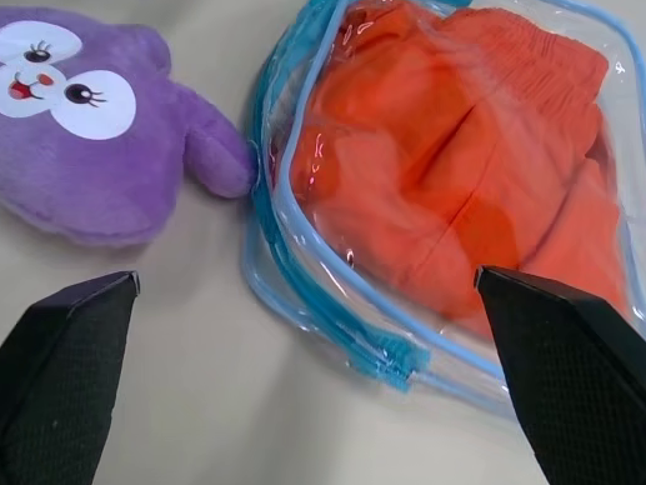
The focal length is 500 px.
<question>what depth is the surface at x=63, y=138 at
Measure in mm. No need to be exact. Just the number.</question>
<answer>139</answer>
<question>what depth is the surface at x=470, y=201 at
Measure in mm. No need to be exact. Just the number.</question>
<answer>192</answer>
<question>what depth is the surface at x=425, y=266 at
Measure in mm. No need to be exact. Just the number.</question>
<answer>176</answer>
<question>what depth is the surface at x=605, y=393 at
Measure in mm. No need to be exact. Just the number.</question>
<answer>67</answer>
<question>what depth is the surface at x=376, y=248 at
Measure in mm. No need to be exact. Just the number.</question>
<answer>176</answer>
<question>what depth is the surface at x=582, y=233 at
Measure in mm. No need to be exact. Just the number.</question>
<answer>208</answer>
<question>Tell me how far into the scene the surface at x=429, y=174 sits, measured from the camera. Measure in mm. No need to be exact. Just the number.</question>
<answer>198</answer>
